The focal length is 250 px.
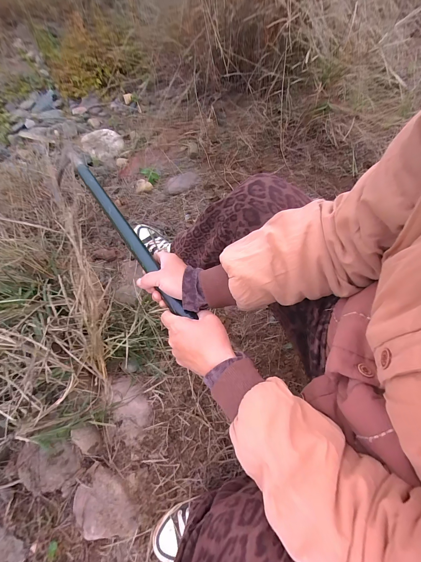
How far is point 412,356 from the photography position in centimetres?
16.4

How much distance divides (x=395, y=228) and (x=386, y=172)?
0.050m

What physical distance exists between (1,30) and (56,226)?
138.7 centimetres

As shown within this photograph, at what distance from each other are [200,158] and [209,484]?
3.330ft

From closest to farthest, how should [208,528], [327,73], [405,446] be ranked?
1. [405,446]
2. [208,528]
3. [327,73]

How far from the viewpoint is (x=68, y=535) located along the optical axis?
508 millimetres

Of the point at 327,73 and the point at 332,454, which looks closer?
the point at 332,454

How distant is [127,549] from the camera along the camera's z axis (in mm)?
505

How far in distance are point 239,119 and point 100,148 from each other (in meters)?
0.583

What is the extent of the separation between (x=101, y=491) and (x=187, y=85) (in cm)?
133.8

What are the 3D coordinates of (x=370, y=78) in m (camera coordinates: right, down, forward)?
(0.442, -0.559, 0.692)

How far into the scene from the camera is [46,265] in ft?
1.956

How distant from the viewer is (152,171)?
934mm

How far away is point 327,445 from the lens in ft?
0.727

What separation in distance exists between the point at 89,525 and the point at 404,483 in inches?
23.98

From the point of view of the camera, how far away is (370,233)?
0.792 ft

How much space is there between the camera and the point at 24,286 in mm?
573

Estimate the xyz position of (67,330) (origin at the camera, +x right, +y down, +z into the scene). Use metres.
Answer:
(-0.298, 0.102, 0.520)

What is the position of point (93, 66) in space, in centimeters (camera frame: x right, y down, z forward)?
(-50.8, -92.9, 108.5)

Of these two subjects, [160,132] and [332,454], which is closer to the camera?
[332,454]

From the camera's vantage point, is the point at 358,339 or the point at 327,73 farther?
the point at 327,73

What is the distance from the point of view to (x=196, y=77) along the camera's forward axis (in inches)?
38.51

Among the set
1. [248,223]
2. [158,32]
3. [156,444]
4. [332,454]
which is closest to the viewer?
[332,454]
